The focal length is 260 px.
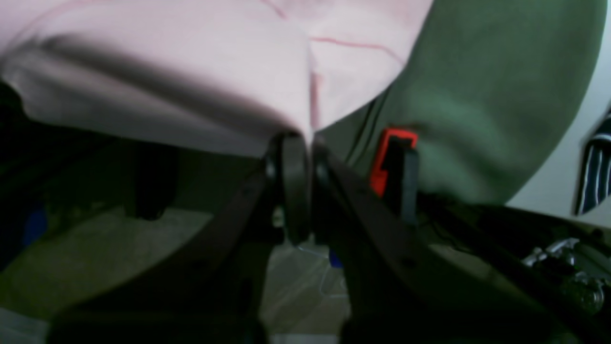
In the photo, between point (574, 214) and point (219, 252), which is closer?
point (219, 252)

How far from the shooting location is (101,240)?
0.949 metres

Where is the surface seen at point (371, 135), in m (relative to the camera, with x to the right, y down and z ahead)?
(0.050, -0.029, 0.202)

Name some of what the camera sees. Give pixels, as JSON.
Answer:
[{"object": "shirt", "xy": [191, 62]}]

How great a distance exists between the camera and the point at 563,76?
215 millimetres

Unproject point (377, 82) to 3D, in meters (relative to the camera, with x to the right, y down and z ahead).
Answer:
(0.044, -0.056, 0.162)

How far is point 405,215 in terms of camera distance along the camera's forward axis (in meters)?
0.193

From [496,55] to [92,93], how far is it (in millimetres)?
271

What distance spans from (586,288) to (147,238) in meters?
1.228

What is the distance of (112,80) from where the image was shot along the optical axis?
0.133m

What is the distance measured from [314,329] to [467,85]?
56.97 inches

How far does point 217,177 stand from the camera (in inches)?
7.63

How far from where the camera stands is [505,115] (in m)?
0.217

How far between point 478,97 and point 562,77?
79mm

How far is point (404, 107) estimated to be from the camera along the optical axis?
0.653ft

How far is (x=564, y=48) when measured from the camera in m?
0.210

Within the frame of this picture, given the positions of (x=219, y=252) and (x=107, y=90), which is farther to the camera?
(x=107, y=90)

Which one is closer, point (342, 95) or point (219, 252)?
point (219, 252)
